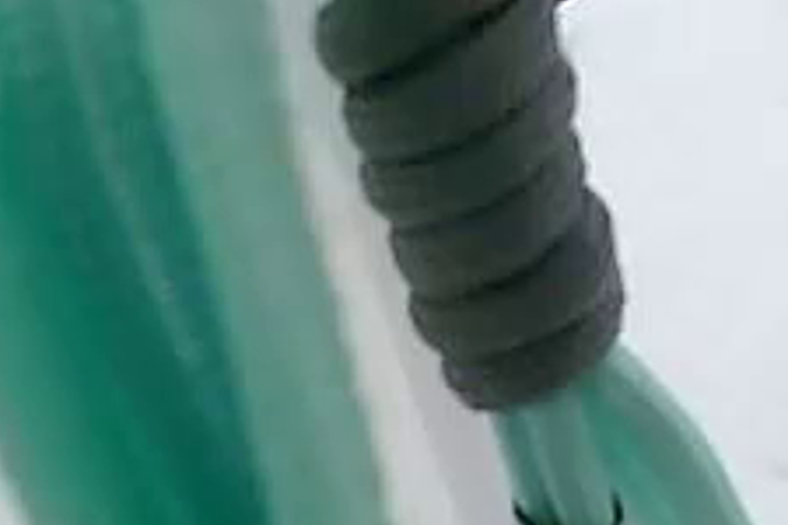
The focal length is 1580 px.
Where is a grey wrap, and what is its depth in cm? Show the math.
Pixel: (439, 40)
Opposite edges: (370, 194), (573, 126)
Size in pixels = sqrt((573 - 370)^2 + (194 - 126)^2) = 214 px
True size ≈ 1.6 cm
Depth = focal length * true size / size in pixels = 1580 * 1.6 / 214 = 11.8 cm
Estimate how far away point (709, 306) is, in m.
0.376
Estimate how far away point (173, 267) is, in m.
0.089
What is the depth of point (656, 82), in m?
0.469
